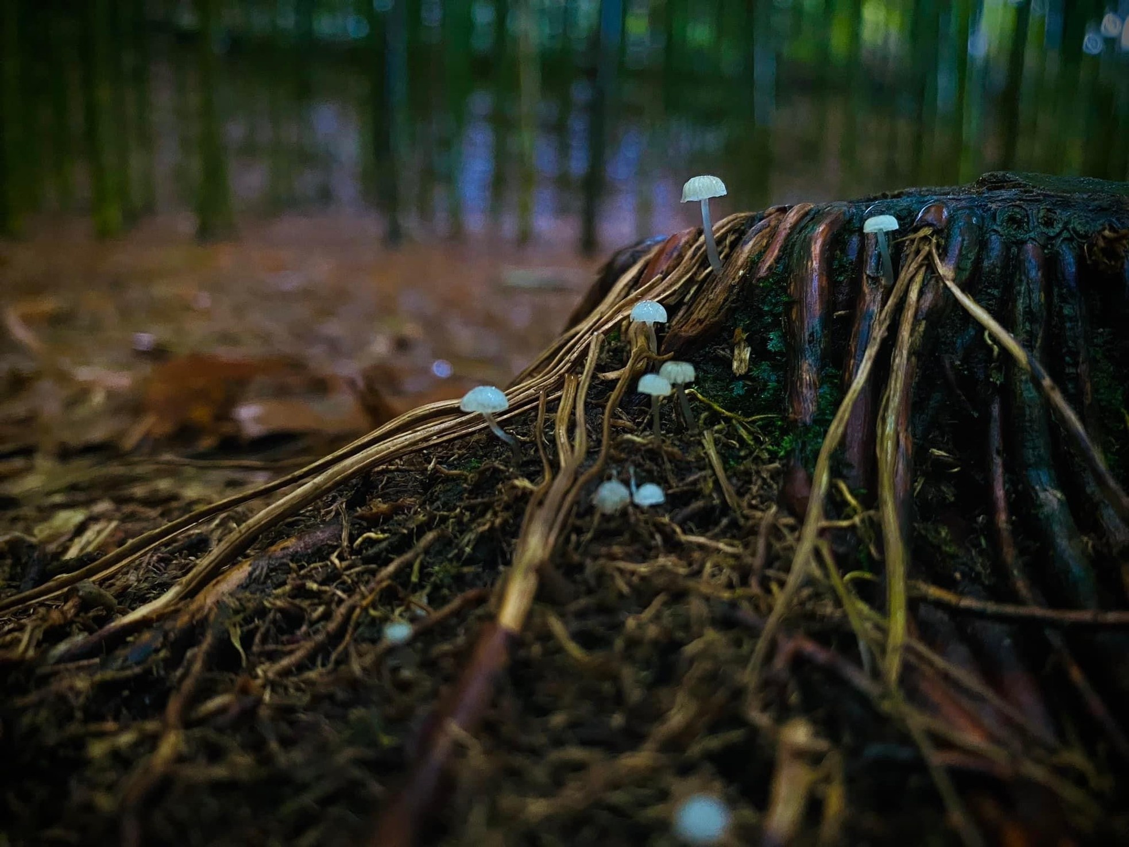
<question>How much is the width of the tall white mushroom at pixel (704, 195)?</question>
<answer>I'd put it at 0.9 cm.</answer>
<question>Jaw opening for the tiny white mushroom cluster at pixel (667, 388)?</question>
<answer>Around 1.0 cm across.</answer>
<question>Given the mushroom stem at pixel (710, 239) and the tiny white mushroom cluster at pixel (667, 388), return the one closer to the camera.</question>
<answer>The tiny white mushroom cluster sits closer.</answer>
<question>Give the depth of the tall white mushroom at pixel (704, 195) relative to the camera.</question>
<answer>Estimated at 15.1 cm.</answer>
